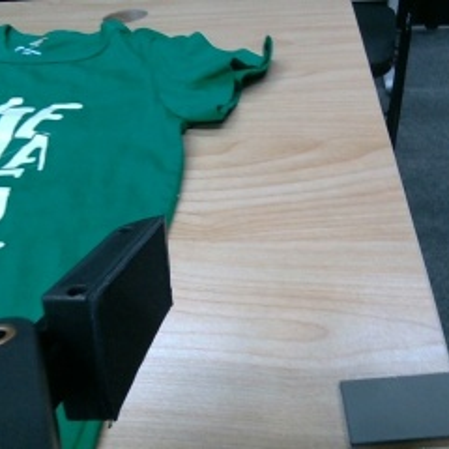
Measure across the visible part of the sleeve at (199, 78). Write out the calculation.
Physical span ≈ 7.5 cm
Endpoints: (156, 78), (253, 78)
Span in pixels = 253 - 156 = 97 px
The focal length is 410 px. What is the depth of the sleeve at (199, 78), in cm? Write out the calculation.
Distance = focal length · physical span / span in pixels = 410 · 7.5 / 97 = 31.7 cm
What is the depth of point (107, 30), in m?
0.38
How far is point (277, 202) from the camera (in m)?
0.21
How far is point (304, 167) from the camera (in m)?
0.23
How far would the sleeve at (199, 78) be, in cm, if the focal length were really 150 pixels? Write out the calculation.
Distance = focal length · physical span / span in pixels = 150 · 7.5 / 97 = 11.6 cm
